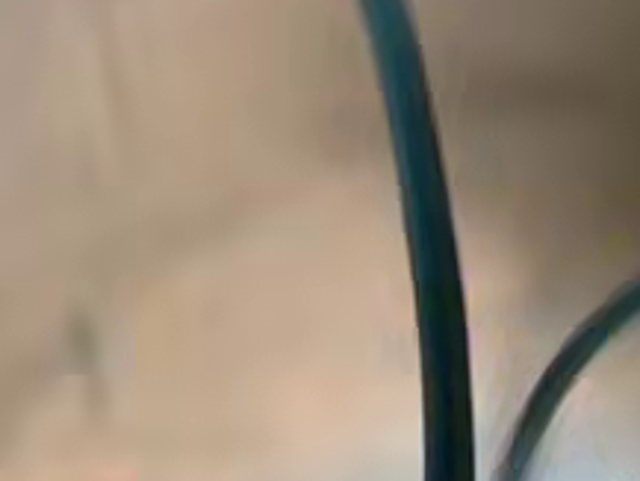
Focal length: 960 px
Measured from the camera, the farther of pixel (594, 458) and pixel (22, 137) is pixel (22, 137).
Measured from the camera, the farther of pixel (39, 275) and pixel (461, 190) is pixel (39, 275).
A string stretched from pixel (22, 137) to pixel (461, 190) would measure 115 millimeters.
From the viewpoint of this photo, pixel (92, 305) is 240 millimeters away.
